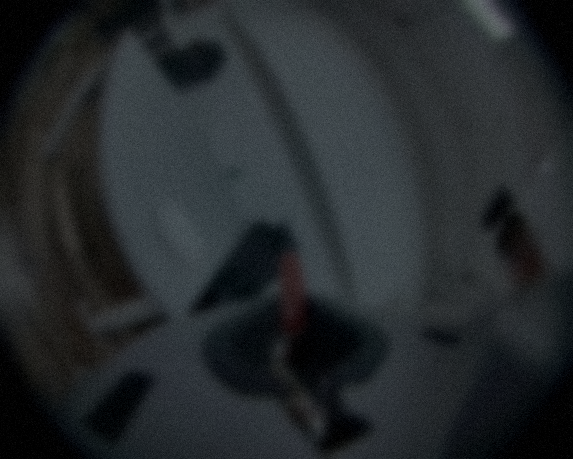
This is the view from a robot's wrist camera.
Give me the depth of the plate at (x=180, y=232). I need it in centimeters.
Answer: 27.5 cm
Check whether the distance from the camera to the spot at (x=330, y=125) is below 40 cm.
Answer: nope
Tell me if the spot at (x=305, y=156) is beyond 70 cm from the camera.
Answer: yep
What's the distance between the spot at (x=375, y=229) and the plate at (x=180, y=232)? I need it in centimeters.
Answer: 141.9 cm
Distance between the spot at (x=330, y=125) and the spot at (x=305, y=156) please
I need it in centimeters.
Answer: 33.9 cm
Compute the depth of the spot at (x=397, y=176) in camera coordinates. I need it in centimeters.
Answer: 112.9 cm
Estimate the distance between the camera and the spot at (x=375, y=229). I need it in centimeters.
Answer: 117.7 cm
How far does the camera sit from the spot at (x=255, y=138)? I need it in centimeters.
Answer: 99.6 cm
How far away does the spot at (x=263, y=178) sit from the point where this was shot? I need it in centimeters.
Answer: 106.7 cm
